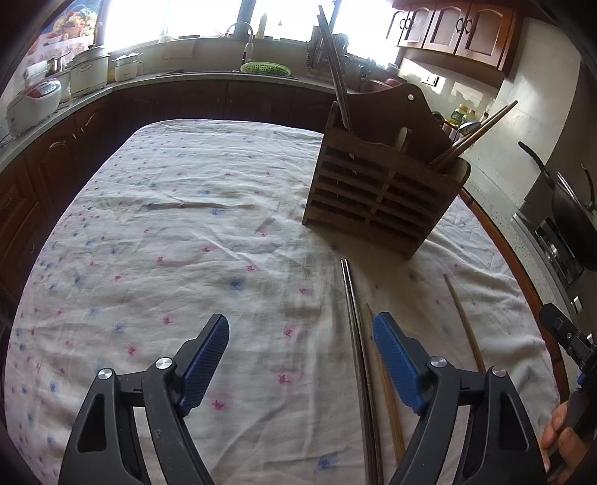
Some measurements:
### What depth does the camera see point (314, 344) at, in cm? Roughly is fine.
18 centimeters or so.

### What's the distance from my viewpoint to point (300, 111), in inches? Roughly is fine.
Roughly 43 inches.

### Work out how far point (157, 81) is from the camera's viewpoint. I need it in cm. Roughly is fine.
About 79 centimeters.

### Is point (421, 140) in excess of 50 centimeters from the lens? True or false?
false

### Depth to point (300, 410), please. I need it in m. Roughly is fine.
0.14 meters from the camera.

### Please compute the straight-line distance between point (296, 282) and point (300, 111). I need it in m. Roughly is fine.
Looks like 1.19 meters.

